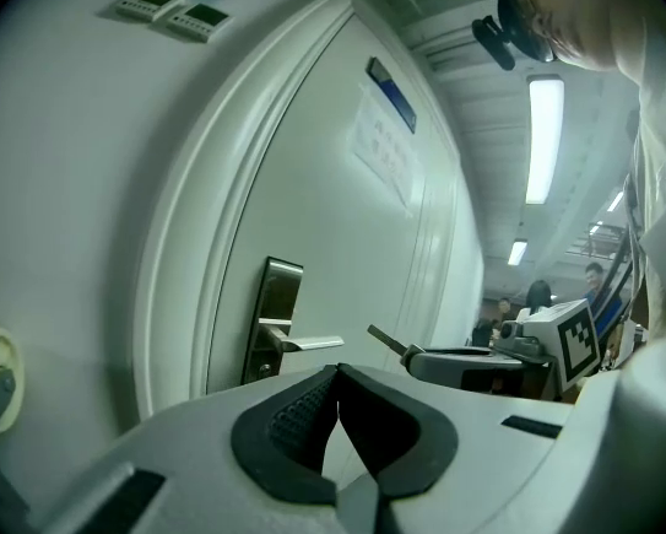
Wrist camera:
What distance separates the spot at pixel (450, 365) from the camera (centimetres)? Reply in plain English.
The distance from the camera to the spot at pixel (450, 365) is 13.4 cm.
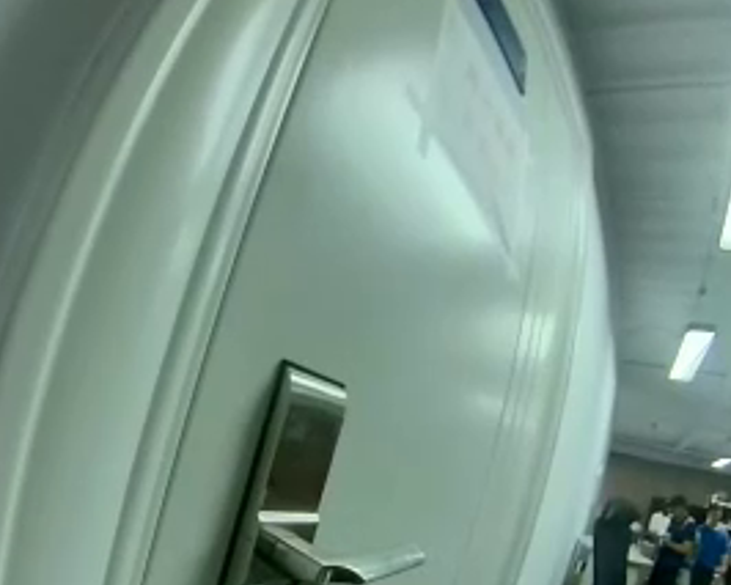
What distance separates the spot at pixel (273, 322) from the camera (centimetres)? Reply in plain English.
The distance from the camera to the spot at pixel (273, 322) is 26.1 cm.
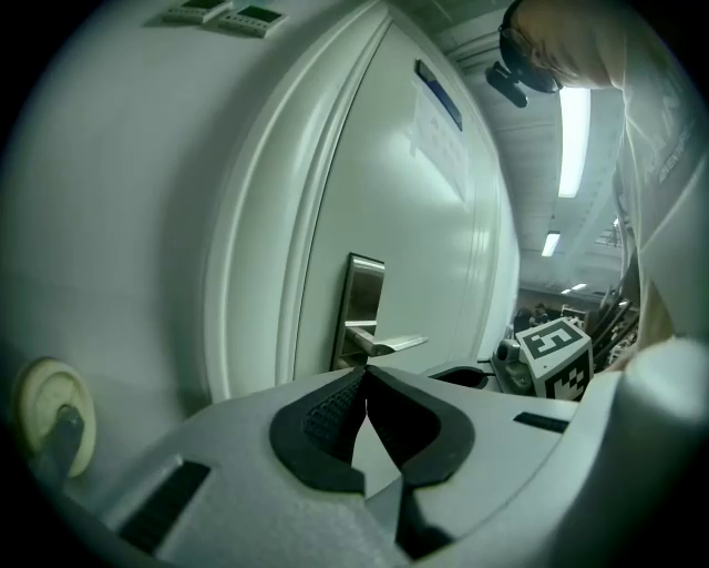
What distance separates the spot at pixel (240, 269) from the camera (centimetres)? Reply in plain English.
The distance from the camera to the spot at pixel (240, 269) is 14.3 cm.
